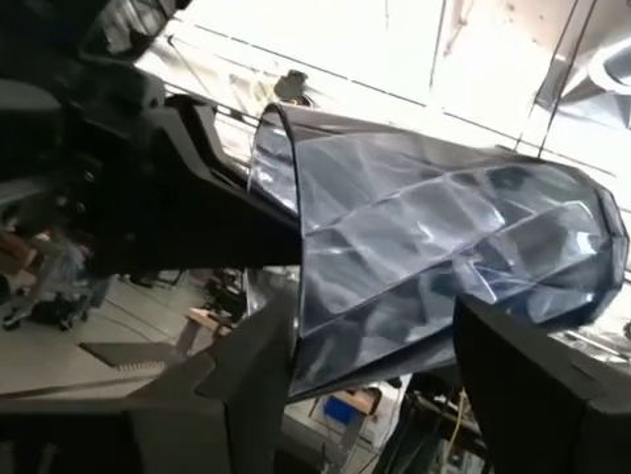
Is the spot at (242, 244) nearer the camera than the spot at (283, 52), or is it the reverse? the spot at (242, 244)
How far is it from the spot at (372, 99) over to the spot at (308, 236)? 12.2 ft
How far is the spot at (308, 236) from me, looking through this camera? 0.4 ft
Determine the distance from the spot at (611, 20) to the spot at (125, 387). 12.8 ft
